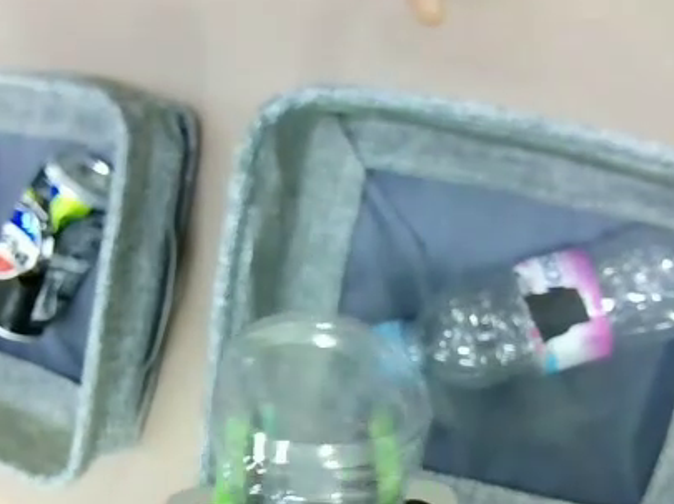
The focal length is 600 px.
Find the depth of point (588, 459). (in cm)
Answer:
31.7 centimeters.
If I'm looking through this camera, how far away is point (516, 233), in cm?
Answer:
31.3 centimeters.
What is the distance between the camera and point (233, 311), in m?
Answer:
0.267 meters.
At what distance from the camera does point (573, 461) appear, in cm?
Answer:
31.8 centimeters.
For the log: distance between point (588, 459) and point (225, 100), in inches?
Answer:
11.5 inches.
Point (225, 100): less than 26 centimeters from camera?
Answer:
No.
